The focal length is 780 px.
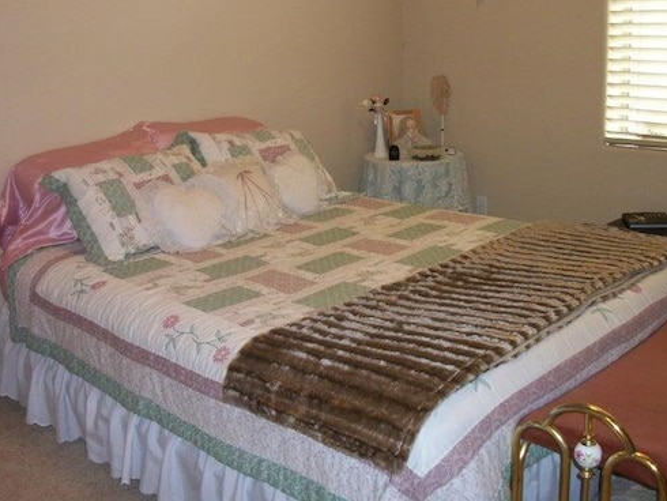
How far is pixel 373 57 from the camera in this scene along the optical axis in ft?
14.7

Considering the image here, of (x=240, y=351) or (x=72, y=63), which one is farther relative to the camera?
(x=72, y=63)

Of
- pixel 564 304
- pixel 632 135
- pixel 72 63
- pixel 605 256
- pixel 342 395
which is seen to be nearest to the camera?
pixel 342 395

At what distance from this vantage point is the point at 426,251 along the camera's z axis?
278cm

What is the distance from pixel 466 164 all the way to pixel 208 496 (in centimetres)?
284

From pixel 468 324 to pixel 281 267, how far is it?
0.80 m

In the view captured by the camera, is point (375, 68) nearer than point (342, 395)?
No

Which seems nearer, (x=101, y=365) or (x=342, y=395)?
(x=342, y=395)

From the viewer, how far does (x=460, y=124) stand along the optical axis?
4.50 meters

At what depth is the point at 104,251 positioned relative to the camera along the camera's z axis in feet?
9.00

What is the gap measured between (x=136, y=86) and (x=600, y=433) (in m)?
2.45

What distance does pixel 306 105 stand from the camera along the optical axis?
13.6 feet

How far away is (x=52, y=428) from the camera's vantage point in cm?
285

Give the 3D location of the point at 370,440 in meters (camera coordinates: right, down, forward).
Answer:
(0.08, 0.41, 1.69)

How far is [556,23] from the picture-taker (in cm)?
396

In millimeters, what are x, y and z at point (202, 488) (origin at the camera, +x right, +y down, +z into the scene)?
(-365, 661, 2163)

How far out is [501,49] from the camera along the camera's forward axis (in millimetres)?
4207

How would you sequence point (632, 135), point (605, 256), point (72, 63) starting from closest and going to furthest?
point (605, 256), point (72, 63), point (632, 135)

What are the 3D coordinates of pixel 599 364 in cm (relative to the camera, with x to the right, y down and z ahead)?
(72, 31, 216)

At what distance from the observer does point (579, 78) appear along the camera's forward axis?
12.9 ft

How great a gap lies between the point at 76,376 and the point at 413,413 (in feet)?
4.56

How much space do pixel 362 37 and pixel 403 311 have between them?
257cm

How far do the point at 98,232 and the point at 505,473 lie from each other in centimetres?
166
